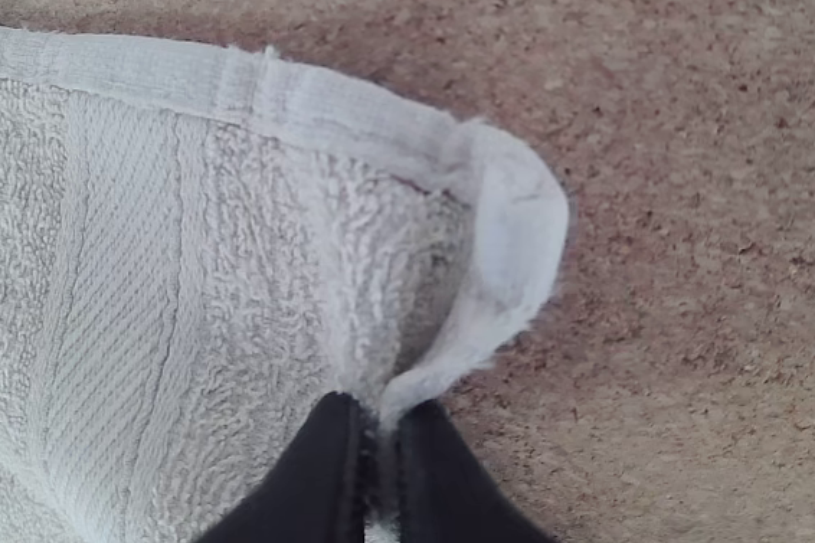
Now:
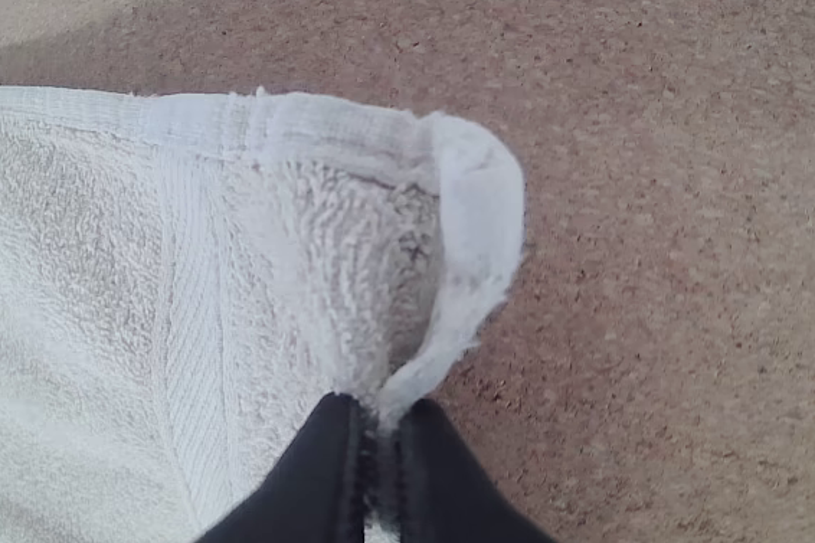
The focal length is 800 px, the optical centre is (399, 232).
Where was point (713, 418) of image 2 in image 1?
[719, 201]
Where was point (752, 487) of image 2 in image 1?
[785, 306]
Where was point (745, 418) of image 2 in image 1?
[765, 199]
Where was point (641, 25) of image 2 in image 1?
out of view
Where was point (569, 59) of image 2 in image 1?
out of view
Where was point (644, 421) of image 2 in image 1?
[617, 210]
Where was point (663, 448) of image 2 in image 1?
[649, 251]
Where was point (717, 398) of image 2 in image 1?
[722, 170]
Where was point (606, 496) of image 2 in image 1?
[572, 330]
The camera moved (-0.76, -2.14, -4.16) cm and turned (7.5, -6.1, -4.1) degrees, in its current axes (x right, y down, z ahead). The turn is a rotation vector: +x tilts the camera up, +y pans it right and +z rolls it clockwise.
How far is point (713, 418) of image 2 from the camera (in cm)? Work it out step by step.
In image 1: (719, 201)
Lens distortion: too large to triangulate
Depth by eye ~ 12.3 cm
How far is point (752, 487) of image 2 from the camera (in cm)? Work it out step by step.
In image 1: (785, 306)
Lens distortion: too large to triangulate
Depth by eye ~ 11.9 cm
